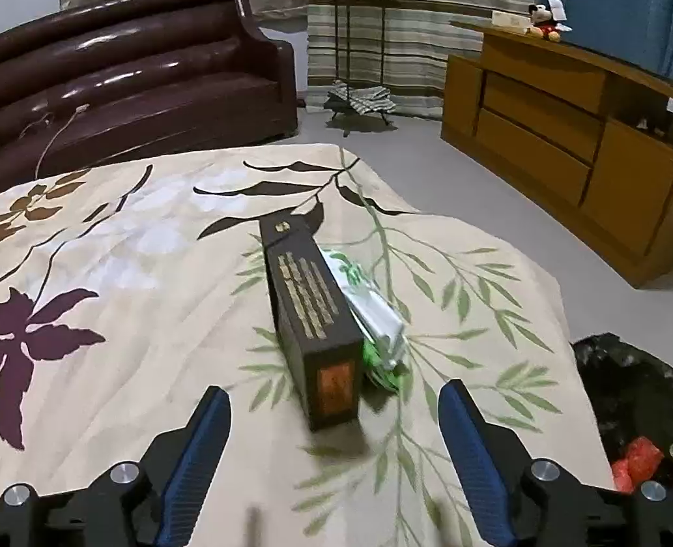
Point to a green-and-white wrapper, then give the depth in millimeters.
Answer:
(373, 321), 177 millimeters

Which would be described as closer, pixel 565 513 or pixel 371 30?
pixel 565 513

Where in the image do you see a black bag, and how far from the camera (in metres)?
(627, 377), 0.308 metres

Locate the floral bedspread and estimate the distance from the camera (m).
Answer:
[118, 323], 0.204 m

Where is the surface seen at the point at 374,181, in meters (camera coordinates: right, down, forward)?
(0.041, -0.099, 0.424)

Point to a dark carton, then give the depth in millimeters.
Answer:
(312, 321), 139 millimeters

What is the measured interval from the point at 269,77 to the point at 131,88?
74.5 cm

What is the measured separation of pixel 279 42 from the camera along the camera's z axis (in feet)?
5.97

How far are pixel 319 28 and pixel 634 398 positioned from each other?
248.3 centimetres

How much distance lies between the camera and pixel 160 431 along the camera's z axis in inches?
6.11

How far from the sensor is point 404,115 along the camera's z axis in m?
2.31

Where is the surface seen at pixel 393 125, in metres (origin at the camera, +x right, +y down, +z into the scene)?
(0.333, -0.871, 2.227)

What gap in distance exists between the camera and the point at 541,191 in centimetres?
145.9

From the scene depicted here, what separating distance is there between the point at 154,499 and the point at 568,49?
153.1cm

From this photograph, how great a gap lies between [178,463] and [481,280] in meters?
0.20

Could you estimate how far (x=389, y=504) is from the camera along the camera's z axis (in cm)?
13.3

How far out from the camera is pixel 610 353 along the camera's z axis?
0.32 m

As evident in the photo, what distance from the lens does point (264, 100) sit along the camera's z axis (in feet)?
6.04

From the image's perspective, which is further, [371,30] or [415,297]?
[371,30]

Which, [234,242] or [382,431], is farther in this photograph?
[234,242]

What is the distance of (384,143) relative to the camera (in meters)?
1.99
